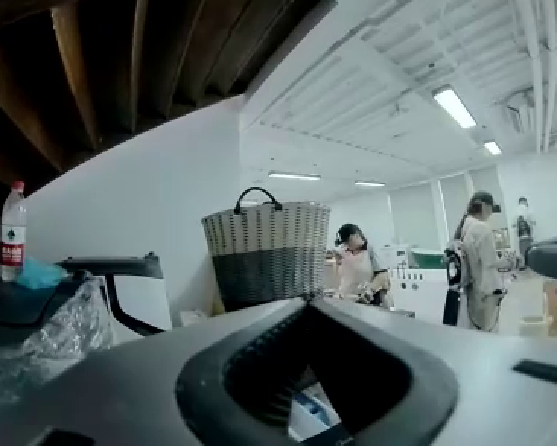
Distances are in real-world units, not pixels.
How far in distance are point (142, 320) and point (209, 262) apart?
84.6 centimetres

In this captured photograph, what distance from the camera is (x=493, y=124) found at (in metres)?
2.652

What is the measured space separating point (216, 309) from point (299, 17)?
2.139 m

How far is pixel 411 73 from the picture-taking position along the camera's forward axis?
179.0 centimetres

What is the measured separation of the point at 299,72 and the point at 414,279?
3.614m

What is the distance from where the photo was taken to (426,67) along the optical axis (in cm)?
165.7

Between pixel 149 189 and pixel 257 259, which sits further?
pixel 149 189

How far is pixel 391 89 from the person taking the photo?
1796mm

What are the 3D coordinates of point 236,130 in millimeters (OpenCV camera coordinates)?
(-412, -869, 2057)

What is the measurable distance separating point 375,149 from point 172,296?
12.560ft

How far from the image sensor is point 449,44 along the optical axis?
1.294 metres

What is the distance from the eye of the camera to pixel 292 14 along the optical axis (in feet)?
3.774

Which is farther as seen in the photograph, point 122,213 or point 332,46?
point 122,213

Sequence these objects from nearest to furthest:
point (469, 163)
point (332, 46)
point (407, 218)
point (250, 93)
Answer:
point (332, 46) → point (250, 93) → point (469, 163) → point (407, 218)

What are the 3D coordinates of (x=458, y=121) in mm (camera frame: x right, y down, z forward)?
(2103, -1132, 2024)

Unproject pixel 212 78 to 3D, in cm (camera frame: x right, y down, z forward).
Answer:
(-57.3, -116.0, 163.3)

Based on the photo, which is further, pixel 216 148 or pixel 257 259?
pixel 216 148

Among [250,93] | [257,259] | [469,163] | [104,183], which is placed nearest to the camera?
[257,259]

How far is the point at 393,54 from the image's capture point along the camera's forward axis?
5.056 feet

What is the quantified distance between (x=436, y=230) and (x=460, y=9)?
545.3 cm

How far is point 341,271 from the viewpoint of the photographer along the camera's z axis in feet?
7.372

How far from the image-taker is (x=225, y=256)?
73.1 cm

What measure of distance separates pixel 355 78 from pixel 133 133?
2058 mm
